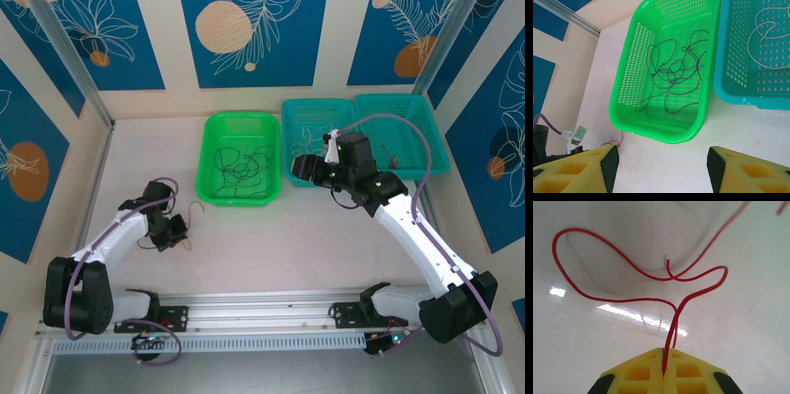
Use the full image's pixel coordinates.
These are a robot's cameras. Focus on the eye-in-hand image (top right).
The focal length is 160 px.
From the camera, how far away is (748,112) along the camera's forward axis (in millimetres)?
303

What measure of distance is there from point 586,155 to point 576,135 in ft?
1.290

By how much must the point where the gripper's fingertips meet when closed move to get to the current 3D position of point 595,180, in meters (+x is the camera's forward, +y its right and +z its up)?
(-0.028, -0.029, -0.001)

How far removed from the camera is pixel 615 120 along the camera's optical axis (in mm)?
390

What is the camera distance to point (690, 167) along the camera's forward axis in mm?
344

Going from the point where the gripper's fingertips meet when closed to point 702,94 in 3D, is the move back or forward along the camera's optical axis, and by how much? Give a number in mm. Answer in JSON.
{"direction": "forward", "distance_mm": 172}

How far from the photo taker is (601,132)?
57.0 centimetres

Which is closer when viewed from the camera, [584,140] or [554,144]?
[584,140]

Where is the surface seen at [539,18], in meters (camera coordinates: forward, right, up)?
(0.640, -0.495, 0.316)

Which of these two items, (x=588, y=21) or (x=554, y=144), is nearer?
(x=554, y=144)

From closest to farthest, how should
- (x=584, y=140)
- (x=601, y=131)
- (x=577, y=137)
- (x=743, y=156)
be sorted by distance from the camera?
(x=743, y=156) → (x=577, y=137) → (x=601, y=131) → (x=584, y=140)

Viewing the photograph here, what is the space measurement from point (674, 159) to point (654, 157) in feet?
0.190

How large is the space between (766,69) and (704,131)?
0.567 feet

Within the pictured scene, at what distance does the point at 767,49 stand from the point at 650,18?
32.4 centimetres

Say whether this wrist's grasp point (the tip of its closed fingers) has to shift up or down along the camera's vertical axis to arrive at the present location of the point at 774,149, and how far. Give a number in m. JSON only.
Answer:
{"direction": "down", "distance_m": 0.056}

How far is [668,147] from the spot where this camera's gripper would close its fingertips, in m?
0.311

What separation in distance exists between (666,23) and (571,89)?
1.761 feet

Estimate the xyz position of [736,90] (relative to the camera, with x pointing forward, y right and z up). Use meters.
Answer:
(0.267, 0.128, 0.011)

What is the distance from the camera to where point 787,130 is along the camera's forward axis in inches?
10.30

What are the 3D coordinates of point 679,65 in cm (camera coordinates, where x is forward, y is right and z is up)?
(42.5, 5.2, 8.5)

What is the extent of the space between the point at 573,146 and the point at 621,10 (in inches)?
21.28

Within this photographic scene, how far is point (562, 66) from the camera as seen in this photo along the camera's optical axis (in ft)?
2.325

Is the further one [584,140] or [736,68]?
[584,140]

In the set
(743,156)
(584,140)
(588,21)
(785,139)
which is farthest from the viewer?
(588,21)

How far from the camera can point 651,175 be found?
0.398 metres

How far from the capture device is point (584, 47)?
78.6 centimetres

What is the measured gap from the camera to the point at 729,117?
322mm
